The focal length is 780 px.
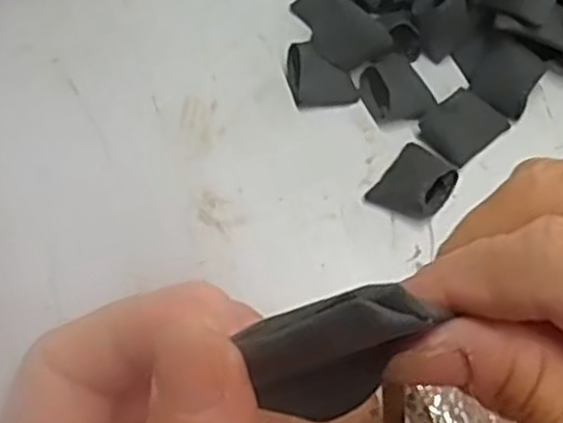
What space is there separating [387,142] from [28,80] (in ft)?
0.733

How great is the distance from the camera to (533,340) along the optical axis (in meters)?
0.143

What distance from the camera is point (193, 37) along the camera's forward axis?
48.8 centimetres

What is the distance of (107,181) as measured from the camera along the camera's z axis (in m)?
0.443

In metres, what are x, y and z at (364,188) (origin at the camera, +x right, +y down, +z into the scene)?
(0.046, -0.013, 0.428)

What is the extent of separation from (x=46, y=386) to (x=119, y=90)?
340 mm

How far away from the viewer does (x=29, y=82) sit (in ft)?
1.571

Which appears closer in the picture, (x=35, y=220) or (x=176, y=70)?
(x=35, y=220)

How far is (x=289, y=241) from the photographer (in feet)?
1.362

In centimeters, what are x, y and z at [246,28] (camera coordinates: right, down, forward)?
(-2.2, -11.7, 49.1)

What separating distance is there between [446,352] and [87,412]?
0.070 m

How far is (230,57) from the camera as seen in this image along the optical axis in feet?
1.572

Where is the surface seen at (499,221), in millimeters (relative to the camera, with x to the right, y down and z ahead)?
(43, 2, 152)

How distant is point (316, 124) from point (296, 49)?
0.149 feet

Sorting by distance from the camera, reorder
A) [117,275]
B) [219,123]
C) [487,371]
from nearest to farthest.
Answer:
[487,371] → [117,275] → [219,123]

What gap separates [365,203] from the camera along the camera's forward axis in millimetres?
423

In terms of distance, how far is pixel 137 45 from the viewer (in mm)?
486

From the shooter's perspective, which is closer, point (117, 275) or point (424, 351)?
point (424, 351)

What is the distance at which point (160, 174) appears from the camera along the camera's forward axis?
441mm

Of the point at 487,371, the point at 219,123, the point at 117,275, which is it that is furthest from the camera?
the point at 219,123

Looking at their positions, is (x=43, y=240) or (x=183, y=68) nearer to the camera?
(x=43, y=240)

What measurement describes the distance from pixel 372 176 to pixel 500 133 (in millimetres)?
80
